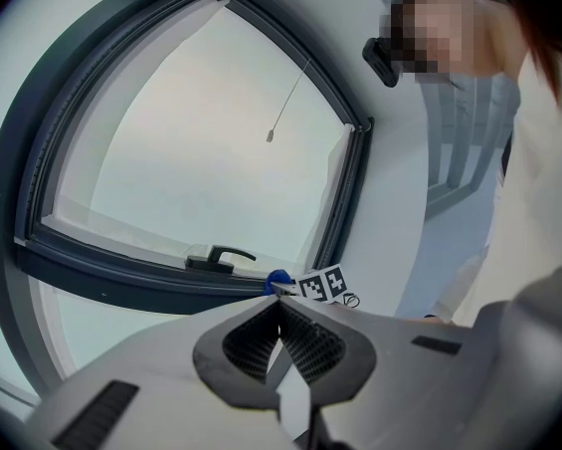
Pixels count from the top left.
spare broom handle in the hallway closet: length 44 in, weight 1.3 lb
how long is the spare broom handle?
the spare broom handle is 44 in long.

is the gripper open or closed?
looks nearly closed

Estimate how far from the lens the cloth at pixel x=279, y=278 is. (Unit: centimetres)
39.5 cm

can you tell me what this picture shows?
a wide-angle view past a gripper's dark fingertips toward a dark-framed window with a handle, with a small blue item and black and white printed markers nearby and a person with a blurred-out patch on the right.

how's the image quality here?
bright but a bit soft and distorted

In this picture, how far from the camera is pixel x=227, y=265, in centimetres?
35.1 cm

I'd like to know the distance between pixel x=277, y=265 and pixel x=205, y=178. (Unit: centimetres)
34.8 cm

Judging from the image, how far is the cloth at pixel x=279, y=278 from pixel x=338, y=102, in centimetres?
68.0 cm

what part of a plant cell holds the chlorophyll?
chlorophyll is held in the chloroplasts.

